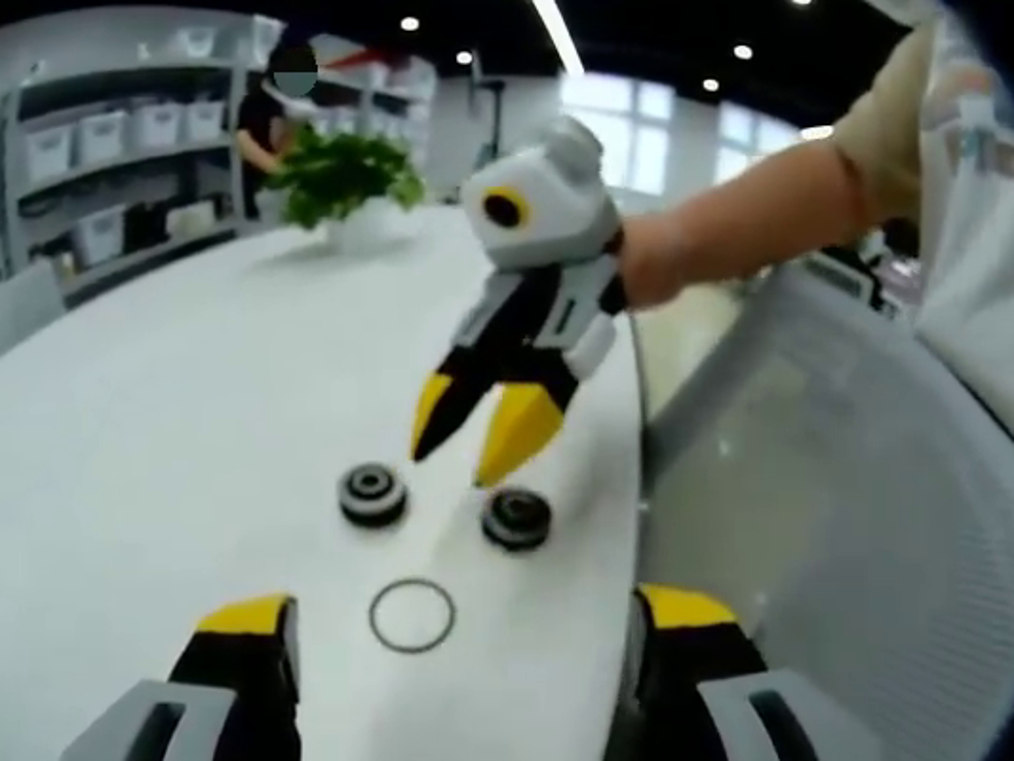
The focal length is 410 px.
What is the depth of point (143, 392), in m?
0.354
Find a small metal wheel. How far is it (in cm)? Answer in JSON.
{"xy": [371, 489], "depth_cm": 23.6}
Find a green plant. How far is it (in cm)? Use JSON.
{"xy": [333, 172], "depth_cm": 68.8}
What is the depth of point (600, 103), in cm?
356.3
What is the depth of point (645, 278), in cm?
22.2
